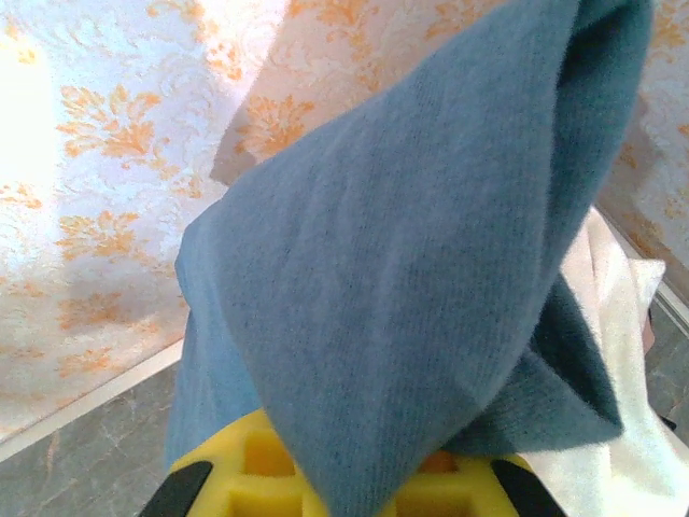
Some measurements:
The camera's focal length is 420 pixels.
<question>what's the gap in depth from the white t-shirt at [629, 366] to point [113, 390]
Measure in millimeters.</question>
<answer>223 mm.</answer>
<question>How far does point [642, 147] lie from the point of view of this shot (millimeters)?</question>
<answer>305 mm.</answer>
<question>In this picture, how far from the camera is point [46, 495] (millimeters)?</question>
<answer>409 mm.</answer>
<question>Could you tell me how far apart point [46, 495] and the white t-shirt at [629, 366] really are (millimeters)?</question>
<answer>512 mm.</answer>
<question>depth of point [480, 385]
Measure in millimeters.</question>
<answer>58 mm.</answer>
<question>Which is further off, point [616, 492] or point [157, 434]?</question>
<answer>Point [157, 434].</answer>
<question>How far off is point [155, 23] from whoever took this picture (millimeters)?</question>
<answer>193 mm.</answer>
